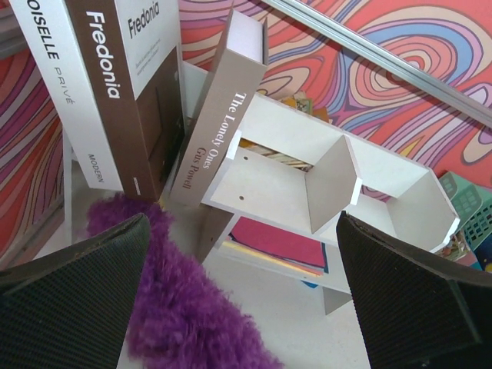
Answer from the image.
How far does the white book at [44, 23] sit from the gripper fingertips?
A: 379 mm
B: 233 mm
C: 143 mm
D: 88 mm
B

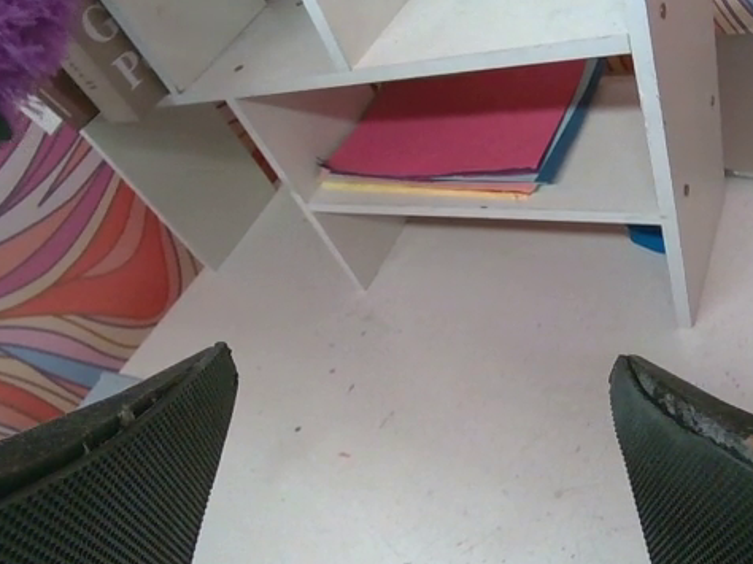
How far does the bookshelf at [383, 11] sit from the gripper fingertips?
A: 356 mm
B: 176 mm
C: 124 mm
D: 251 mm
A

